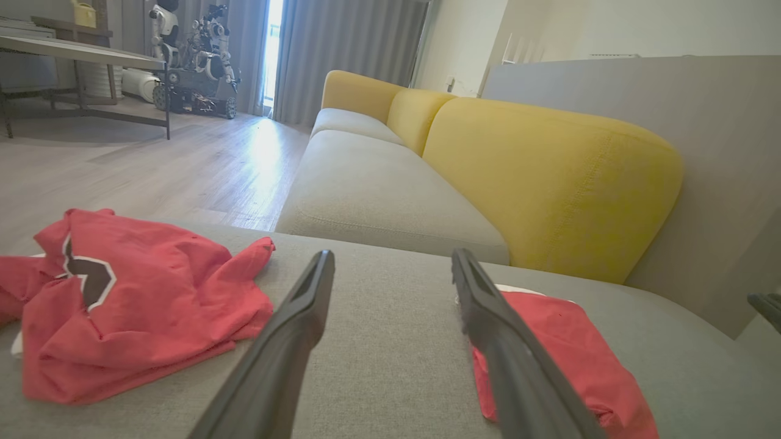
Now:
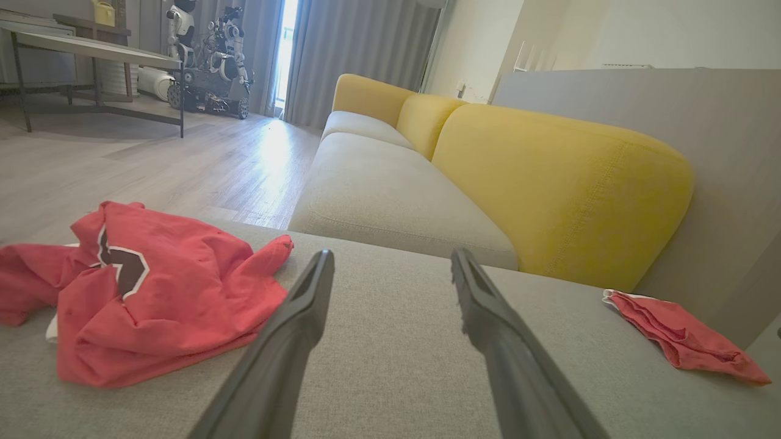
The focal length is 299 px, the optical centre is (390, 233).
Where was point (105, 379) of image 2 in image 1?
[71, 395]
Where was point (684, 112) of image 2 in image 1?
[672, 101]
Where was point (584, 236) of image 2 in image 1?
[575, 228]
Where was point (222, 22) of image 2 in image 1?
[206, 20]
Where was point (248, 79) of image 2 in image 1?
[235, 78]
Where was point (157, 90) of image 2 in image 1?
[142, 92]
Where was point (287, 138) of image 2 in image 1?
[277, 137]
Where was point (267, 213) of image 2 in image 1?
[256, 213]
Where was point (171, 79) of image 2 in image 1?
[156, 80]
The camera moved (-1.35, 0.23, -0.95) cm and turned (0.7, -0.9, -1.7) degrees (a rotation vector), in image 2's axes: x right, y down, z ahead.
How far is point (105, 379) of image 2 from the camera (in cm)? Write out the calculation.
Same point in image 1: (71, 395)
Lens distortion: too large to triangulate
Depth by eye ≈ 18.5 cm
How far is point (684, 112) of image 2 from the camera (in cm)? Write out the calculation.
Same point in image 1: (672, 101)
Lens distortion: too large to triangulate
Depth by eye ≈ 76.0 cm
